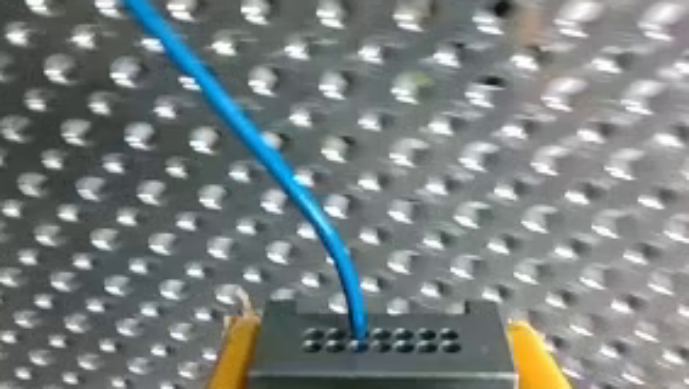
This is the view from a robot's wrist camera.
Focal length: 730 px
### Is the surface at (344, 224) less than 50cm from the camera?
yes

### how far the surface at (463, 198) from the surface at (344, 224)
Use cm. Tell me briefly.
The distance separating the surface at (463, 198) and the surface at (344, 224) is roughly 3.8cm.

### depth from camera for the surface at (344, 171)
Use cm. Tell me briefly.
The surface at (344, 171) sits 21.7cm from the camera.

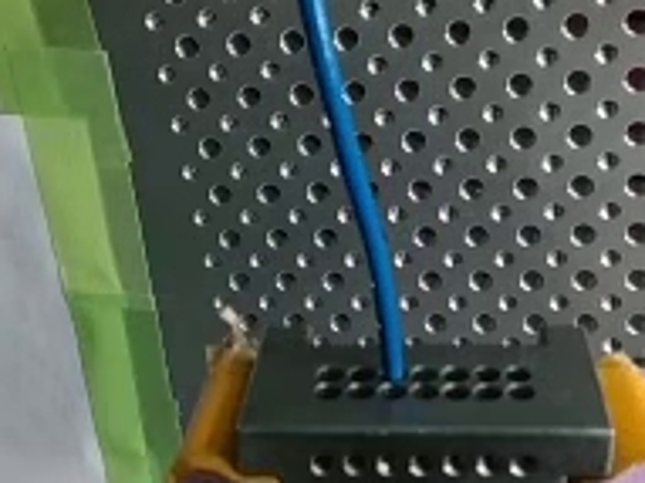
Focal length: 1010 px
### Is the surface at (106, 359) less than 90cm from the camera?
yes

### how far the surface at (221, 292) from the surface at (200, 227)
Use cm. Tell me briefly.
The distance separating the surface at (221, 292) and the surface at (200, 227) is roughly 3.0cm.

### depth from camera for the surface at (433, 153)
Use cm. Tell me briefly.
The surface at (433, 153) sits 37.2cm from the camera.

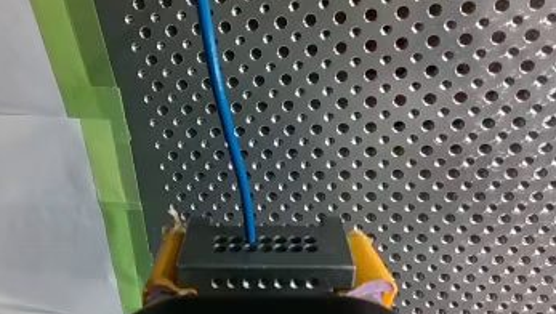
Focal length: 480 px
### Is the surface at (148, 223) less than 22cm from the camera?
no

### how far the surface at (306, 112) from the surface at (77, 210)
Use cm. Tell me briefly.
The distance separating the surface at (306, 112) and the surface at (77, 210) is roughly 23.8cm.

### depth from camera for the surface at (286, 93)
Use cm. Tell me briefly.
The surface at (286, 93) sits 36.0cm from the camera.

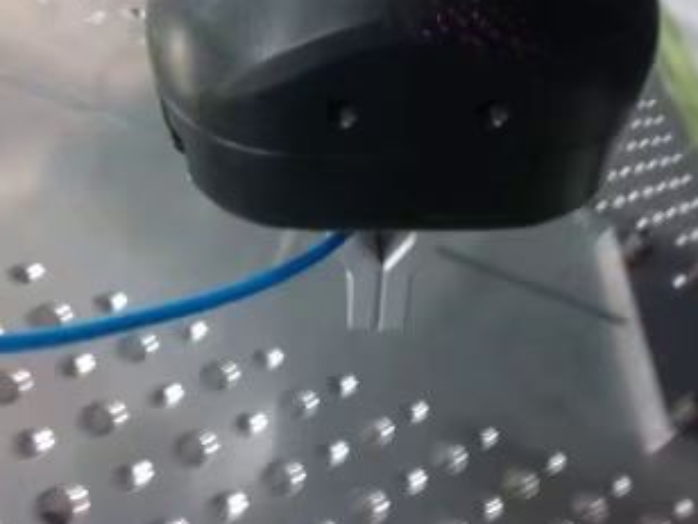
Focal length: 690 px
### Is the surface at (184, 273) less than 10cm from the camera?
no

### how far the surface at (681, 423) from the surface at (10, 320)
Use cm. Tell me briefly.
The distance separating the surface at (681, 423) and the surface at (10, 320) is roughly 18.4cm.

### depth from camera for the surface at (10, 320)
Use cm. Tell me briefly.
The surface at (10, 320) sits 14.7cm from the camera.

